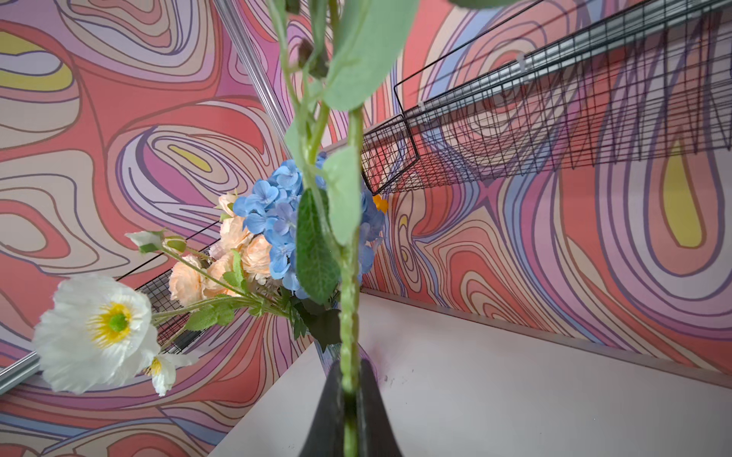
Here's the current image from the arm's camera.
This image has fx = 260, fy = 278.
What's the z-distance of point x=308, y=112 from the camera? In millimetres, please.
Estimated at 83 millimetres.
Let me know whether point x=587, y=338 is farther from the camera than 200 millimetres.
yes
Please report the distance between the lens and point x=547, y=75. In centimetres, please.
34.7 centimetres.
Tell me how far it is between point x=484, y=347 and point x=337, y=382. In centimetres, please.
Roughly 56.2 centimetres.
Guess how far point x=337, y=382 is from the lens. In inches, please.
Roughly 3.1 inches from the viewpoint.
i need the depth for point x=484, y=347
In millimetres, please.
About 528 millimetres.
